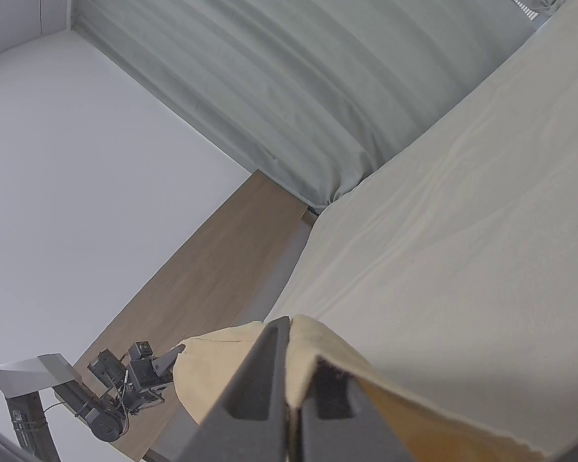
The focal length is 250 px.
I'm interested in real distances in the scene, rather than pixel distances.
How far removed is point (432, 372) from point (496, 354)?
9.7 cm

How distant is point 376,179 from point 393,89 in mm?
407

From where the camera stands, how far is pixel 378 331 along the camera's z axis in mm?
491

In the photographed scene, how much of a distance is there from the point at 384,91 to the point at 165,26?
1.247 metres

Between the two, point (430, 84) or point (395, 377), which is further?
point (430, 84)

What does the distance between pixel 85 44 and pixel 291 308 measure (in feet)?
7.749

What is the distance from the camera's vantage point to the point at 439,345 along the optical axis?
1.138ft

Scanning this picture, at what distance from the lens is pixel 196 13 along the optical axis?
3.130 ft

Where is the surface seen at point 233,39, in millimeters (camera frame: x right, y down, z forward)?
(-275, -903, 995)

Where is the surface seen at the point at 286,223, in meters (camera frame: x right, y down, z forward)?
(-0.014, -0.039, 1.444)

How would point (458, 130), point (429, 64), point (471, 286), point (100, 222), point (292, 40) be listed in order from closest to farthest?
point (471, 286), point (458, 130), point (429, 64), point (292, 40), point (100, 222)

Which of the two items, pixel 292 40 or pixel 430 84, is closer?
pixel 430 84

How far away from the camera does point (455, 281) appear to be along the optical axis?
39.6 centimetres

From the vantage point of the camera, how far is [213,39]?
1.044 meters

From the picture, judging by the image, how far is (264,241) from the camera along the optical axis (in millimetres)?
1333

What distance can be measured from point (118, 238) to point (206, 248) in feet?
1.352

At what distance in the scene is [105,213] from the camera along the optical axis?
1.055 meters

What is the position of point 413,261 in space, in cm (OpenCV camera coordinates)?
(27.3, 7.3, 53.5)

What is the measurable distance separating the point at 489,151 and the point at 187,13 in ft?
4.820

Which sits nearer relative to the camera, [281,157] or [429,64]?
[429,64]

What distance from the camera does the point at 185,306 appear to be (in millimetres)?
1025

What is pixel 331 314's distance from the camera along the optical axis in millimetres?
685

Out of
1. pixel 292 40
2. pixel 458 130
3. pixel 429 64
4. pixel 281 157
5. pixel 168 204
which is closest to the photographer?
pixel 458 130
